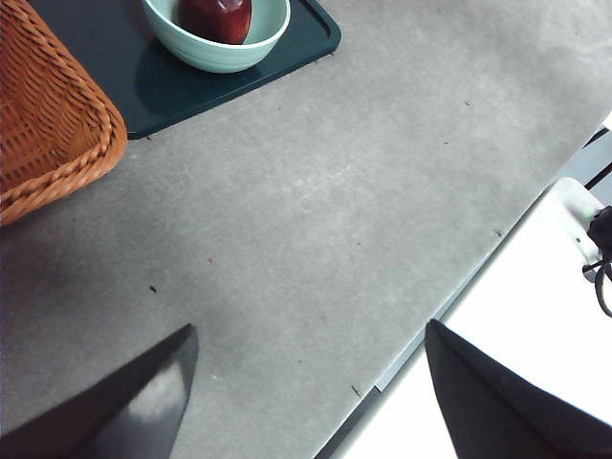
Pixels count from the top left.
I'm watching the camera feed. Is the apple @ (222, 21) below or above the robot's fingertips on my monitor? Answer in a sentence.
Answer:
In the photo, the apple @ (222, 21) is above the robot's fingertips.
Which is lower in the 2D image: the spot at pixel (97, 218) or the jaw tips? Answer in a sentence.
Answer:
In the 2D image, the jaw tips appear lower than the spot at pixel (97, 218).
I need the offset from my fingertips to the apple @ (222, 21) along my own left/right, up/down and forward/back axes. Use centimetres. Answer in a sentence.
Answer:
Relative to the jaws and in their own frame, the apple @ (222, 21) is 7.4 cm to the left, 10.5 cm up and 28.1 cm forward.
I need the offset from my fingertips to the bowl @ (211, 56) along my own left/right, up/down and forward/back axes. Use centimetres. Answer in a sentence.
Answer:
Relative to the jaws and in their own frame, the bowl @ (211, 56) is 8.1 cm to the left, 7.9 cm up and 26.4 cm forward.
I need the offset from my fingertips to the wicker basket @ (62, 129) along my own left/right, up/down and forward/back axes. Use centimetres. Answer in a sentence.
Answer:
Relative to the jaws and in their own frame, the wicker basket @ (62, 129) is 16.6 cm to the left, 3.2 cm up and 18.8 cm forward.
